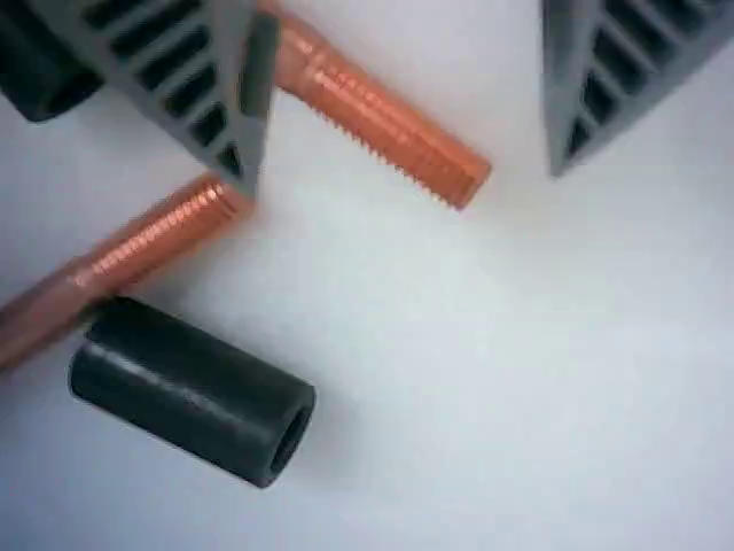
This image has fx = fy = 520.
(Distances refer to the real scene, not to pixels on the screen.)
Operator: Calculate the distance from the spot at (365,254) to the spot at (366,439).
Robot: 2.3 inches
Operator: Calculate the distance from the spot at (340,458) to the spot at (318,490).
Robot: 0.4 inches
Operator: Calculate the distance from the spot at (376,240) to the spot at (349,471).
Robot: 2.9 inches
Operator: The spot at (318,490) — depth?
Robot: 6.1 inches
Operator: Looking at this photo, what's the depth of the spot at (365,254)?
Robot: 6.8 inches
